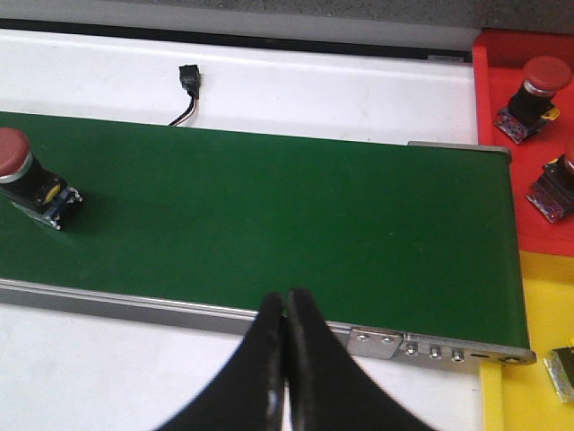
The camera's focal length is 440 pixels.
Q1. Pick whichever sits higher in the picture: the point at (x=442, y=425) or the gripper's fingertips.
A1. The gripper's fingertips are higher in the picture.

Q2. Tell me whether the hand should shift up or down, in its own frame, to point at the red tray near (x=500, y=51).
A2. In the end effector's frame, pointing straight at the red tray near (x=500, y=51) requires the gripper to move up.

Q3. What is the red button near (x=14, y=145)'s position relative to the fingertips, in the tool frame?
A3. To get to the red button near (x=14, y=145): 175mm left, 7mm up and 178mm forward.

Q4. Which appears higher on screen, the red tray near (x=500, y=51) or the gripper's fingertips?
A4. In the picture, the red tray near (x=500, y=51) appears higher than the gripper's fingertips.

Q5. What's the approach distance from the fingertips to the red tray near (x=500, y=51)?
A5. 385mm from the fingertips.

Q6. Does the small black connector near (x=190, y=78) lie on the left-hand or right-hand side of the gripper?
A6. Left.

